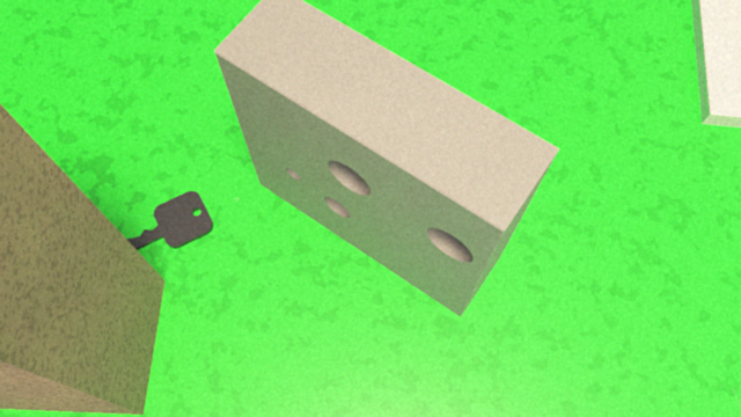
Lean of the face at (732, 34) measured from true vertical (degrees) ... 90
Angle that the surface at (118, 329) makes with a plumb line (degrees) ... 0
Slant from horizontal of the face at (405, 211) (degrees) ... 90
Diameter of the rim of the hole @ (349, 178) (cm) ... 2
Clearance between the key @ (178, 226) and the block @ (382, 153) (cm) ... 3
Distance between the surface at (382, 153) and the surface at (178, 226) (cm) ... 13
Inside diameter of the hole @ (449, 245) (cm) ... 2
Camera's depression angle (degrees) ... 67
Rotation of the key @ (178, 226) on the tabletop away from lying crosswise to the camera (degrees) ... 28
